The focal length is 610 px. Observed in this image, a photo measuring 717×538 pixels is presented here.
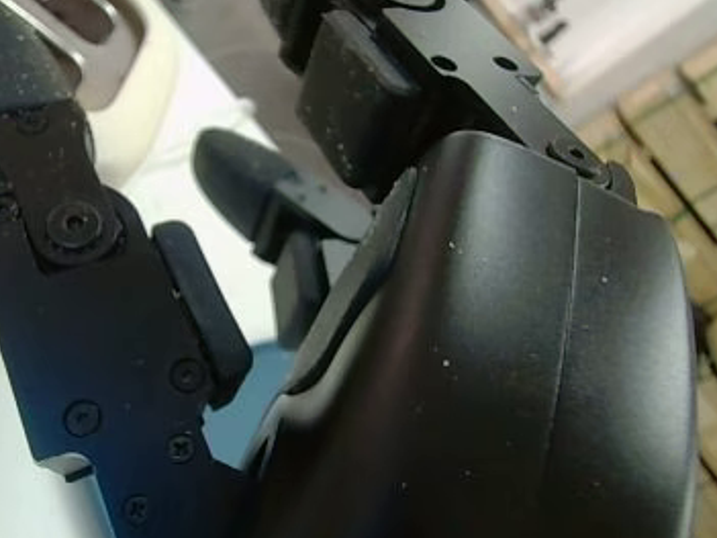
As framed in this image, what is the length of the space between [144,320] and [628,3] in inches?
151.51

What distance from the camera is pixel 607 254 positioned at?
0.07 m

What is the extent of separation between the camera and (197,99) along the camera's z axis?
1.859 feet

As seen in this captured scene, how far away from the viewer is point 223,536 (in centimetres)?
6.5

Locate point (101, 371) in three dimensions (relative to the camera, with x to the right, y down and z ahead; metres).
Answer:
(-0.030, 0.012, 0.069)

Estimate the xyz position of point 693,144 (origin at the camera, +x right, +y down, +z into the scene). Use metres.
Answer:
(1.475, -0.556, 3.022)

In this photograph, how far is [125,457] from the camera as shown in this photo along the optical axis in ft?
0.22

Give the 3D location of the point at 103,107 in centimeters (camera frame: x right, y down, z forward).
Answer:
(-7.5, -4.8, 17.3)

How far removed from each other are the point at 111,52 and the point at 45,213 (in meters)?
0.14

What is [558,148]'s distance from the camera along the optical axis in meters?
0.09

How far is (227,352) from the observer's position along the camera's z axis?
2.98 inches

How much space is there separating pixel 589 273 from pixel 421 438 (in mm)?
28

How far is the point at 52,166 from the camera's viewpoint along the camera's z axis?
0.252 feet

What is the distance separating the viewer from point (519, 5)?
3603mm

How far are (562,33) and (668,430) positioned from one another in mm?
3863

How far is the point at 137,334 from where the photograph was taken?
2.81 inches
